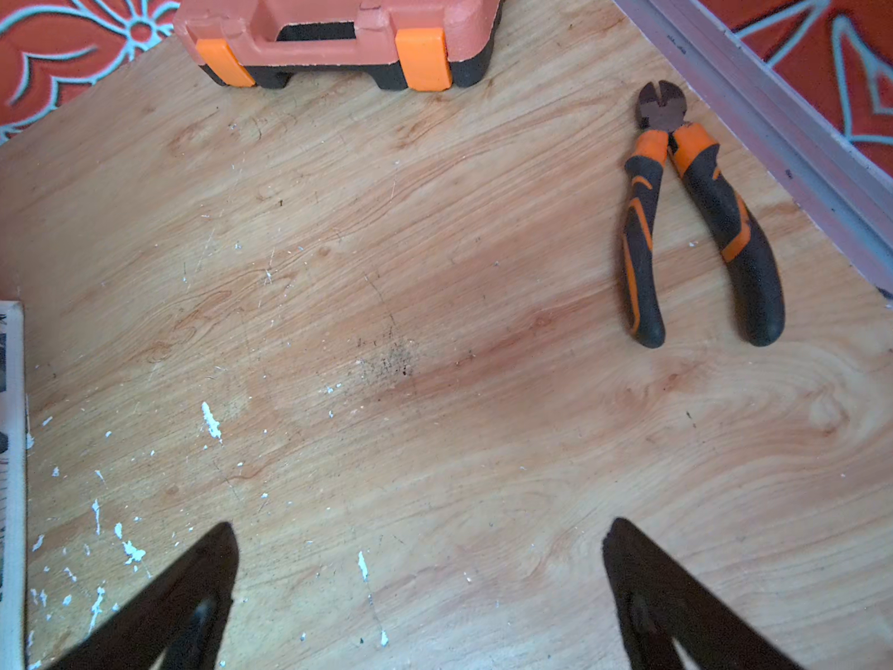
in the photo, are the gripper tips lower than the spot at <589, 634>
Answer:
no
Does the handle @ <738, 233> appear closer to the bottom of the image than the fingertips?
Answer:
no
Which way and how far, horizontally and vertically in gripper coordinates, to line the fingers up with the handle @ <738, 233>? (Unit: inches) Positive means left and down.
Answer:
(-6.3, -1.6)
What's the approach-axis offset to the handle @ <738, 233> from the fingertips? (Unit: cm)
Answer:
13.0
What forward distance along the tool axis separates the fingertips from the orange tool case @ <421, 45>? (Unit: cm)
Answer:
24.5
